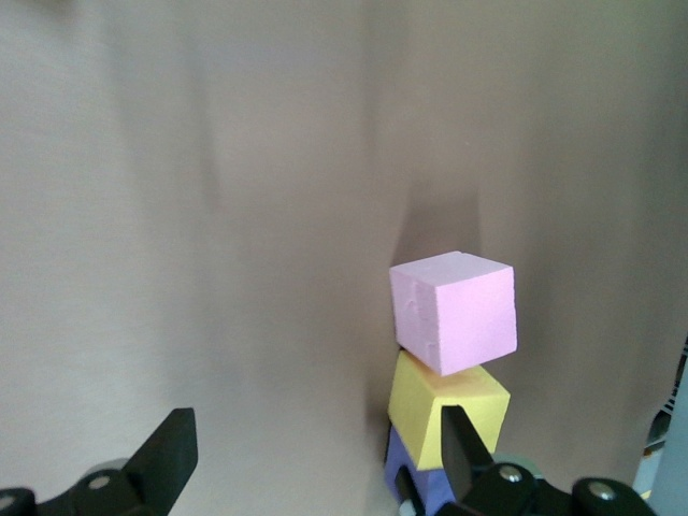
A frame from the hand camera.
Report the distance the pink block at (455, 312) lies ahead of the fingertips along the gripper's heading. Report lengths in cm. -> 8.8 centimetres.
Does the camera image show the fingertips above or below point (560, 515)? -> Above.
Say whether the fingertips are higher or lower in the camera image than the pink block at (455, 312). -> Lower.
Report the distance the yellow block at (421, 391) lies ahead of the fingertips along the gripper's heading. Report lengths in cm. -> 11.5 centimetres.
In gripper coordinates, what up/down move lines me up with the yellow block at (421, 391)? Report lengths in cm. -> Down by 4.4 centimetres.
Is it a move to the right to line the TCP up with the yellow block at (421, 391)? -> Yes.
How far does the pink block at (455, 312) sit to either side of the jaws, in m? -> Right by 0.077 metres.
